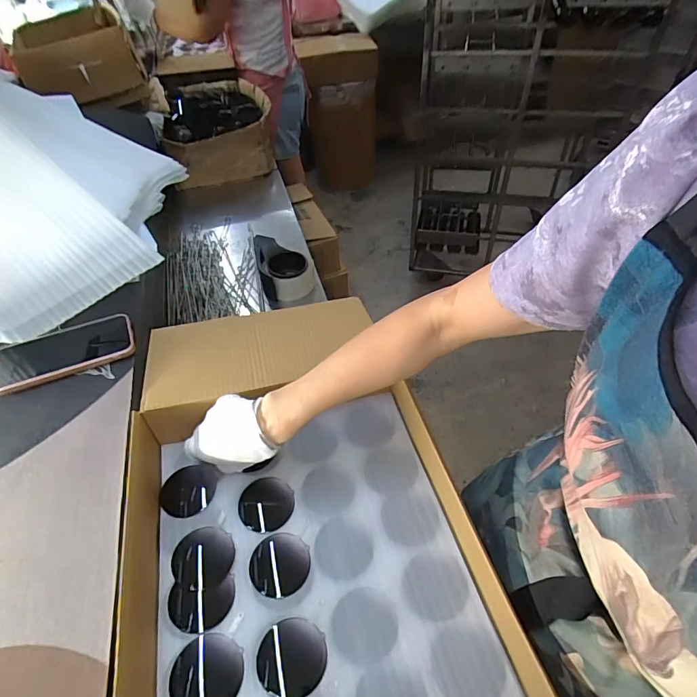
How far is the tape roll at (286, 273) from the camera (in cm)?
86.1
